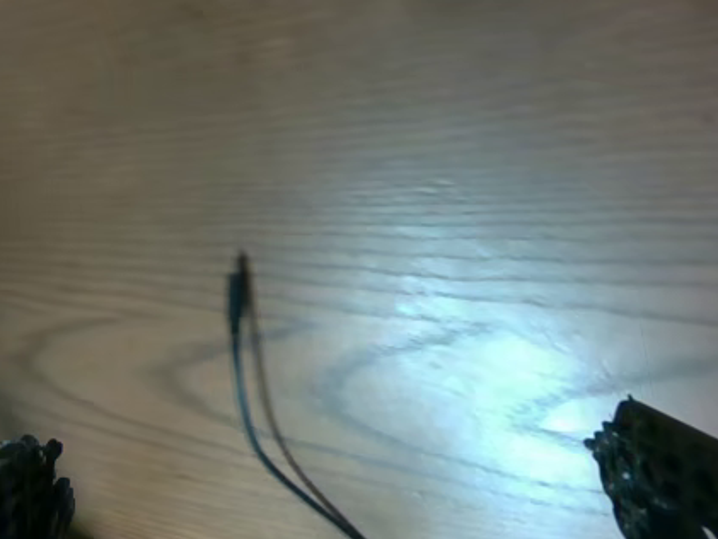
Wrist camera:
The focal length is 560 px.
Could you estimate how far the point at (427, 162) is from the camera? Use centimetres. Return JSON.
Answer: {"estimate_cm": 22.1}
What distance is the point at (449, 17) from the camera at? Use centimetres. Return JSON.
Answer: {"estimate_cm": 20.0}
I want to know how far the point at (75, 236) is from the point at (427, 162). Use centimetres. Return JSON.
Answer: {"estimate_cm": 19.5}
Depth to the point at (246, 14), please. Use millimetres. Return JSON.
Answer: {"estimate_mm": 220}
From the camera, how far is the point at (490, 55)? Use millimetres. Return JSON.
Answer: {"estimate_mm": 201}
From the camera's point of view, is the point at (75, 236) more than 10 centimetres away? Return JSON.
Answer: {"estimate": true}
